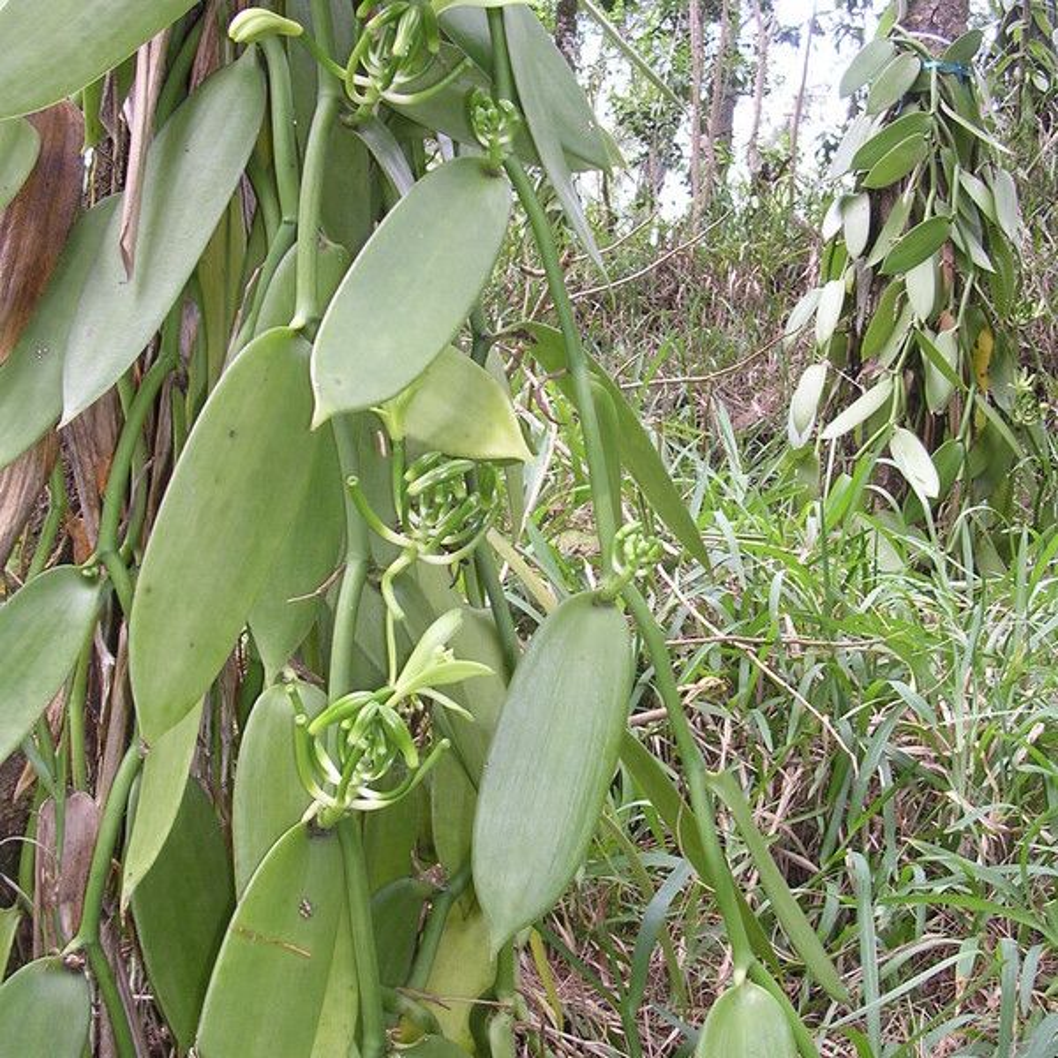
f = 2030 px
What's the z-distance of the green stem @ column 563, row 304 from the camera? Answer in millimeters. A rough figure will do. Return JSON.
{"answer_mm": 787}
